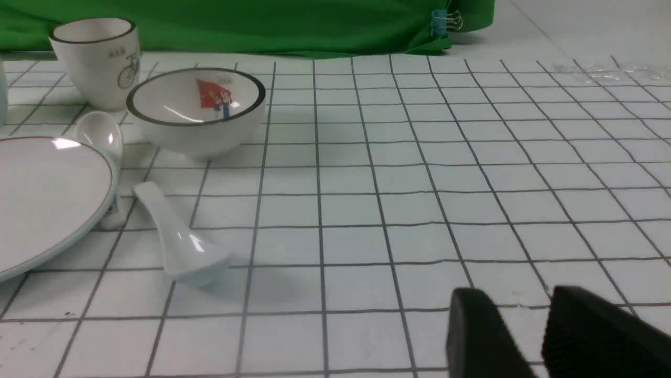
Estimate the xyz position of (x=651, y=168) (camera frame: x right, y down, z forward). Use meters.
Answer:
(0.288, -0.024, 0.434)

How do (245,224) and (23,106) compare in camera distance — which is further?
(23,106)

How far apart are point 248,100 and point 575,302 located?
1.180 feet

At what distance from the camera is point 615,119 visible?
0.506 metres

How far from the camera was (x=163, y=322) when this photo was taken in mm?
271

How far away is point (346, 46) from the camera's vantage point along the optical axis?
0.619 metres

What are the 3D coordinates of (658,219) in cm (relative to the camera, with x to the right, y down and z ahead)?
(25.5, 1.9, 37.6)

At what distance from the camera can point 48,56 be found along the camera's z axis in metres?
0.561

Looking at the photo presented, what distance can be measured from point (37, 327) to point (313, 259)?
0.530 feet

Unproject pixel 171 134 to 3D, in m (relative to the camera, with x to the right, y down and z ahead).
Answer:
(-0.125, -0.046, 0.364)

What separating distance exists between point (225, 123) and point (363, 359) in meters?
0.209

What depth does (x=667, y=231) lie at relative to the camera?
1.196 feet

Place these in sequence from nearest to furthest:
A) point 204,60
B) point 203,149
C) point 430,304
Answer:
point 430,304 < point 203,149 < point 204,60

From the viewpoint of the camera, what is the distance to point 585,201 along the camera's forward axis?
388 mm

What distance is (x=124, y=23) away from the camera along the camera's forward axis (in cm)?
47.1

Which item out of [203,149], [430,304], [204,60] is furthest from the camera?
[204,60]

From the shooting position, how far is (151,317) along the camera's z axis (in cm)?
27.3

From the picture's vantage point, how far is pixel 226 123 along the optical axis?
37.1 cm

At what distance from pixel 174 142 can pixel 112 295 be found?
13.4 cm

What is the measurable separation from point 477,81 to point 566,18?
0.343m

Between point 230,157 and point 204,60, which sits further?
point 204,60

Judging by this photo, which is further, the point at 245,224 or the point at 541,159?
the point at 541,159

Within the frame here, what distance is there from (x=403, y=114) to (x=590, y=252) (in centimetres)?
22.1
